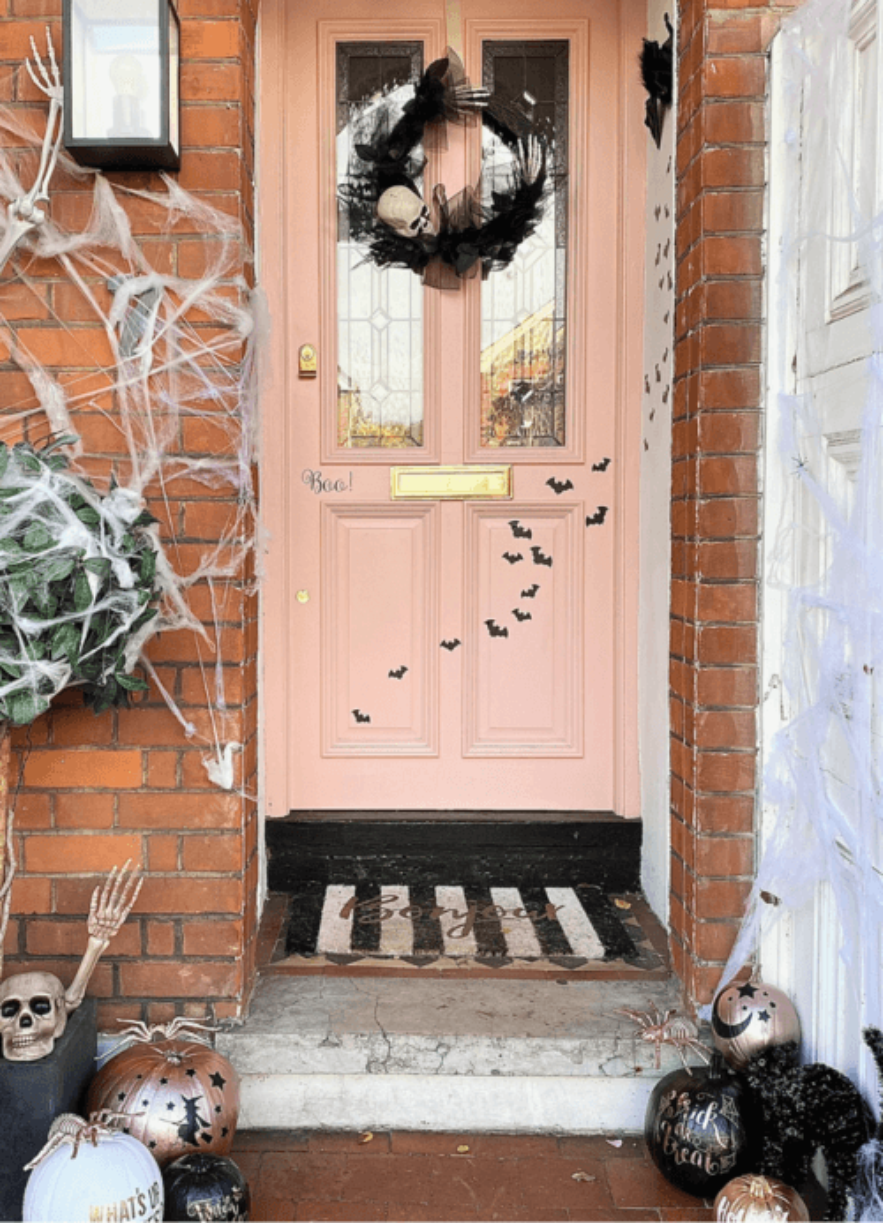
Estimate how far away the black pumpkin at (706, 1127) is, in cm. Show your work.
Edges: (712, 1056), (711, 1198)
Actual size ~ 27.1 cm
Size in the image = sqrt((712 - 711)**2 + (1198 - 1056)**2) = 142 px
Focal length ~ 1130 px
Distance from the camera = focal length * actual size / size in the image = 1130 * 27.1 / 142 = 215.7 cm
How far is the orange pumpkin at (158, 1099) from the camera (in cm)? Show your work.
Edges: (86, 1100), (240, 1100)
Actual size ~ 29.0 cm
Size in the image = 240 - 86 = 154 px
Distance from the camera = focal length * actual size / size in the image = 1130 * 29.0 / 154 = 212.8 cm
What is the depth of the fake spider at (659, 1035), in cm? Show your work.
Edges: (621, 1008), (710, 1064)
Actual size ~ 21.5 cm
Size in the image = sqrt((710 - 621)**2 + (1064 - 1008)**2) = 105 px
Distance from the camera = focal length * actual size / size in the image = 1130 * 21.5 / 105 = 231.4 cm
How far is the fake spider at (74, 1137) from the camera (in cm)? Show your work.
Edges: (24, 1170), (124, 1114)
Actual size ~ 19.5 cm
Size in the image = sqrt((124 - 24)**2 + (1170 - 1114)**2) = 115 px
Distance from the camera = focal length * actual size / size in the image = 1130 * 19.5 / 115 = 191.6 cm
